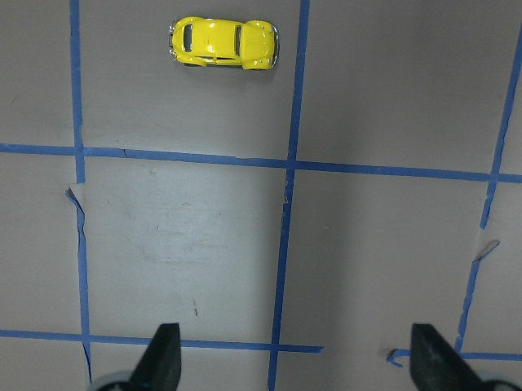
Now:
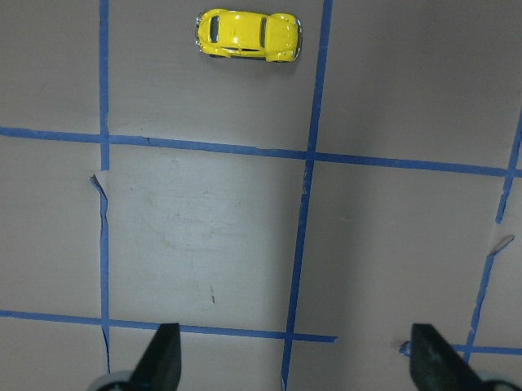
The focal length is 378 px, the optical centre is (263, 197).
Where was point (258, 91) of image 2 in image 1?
[236, 100]
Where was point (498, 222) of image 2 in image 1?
[483, 228]
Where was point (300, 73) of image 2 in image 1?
[278, 81]
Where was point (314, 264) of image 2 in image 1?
[298, 274]
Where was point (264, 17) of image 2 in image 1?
[239, 25]
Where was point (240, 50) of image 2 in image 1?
[215, 58]
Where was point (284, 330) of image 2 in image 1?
[269, 341]
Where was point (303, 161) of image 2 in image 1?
[284, 170]
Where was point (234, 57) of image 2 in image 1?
[210, 66]
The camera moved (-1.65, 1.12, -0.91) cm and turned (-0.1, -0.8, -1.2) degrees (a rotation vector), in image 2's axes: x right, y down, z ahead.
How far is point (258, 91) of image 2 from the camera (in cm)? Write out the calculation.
Same point in image 1: (236, 100)
Lens distortion: small
Corrected for the turn = (236, 100) rotated by (0.1, 0.8, 1.2) degrees = (243, 99)
Disparity in x = 243 - 258 = -15 px
Pixels from centre = 243 - 263 = -20 px
Depth = (focal length · move right - pixels from centre · move ahead) / disparity = (378 · (-1.65) - (-20) · (-0.91)) / (-15) = (-623.7 - 18.2) / (-15) = -641.9 / (-15) = 42.8 cm
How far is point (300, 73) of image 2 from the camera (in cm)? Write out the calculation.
Same point in image 1: (278, 81)
Lens distortion: small
Corrected for the turn = (278, 81) rotated by (0.1, 0.8, 1.2) degrees = (286, 81)
Disparity in x = 286 - 300 = -14 px
Pixels from centre = 286 - 263 = 23 px
Depth = (focal length · move right - pixels from centre · move ahead) / disparity = (378 · (-1.65) - 23 · (-0.91)) / (-14) = (-623.7 - (-20.93)) / (-14) = -602.77 / (-14) = 43.1 cm
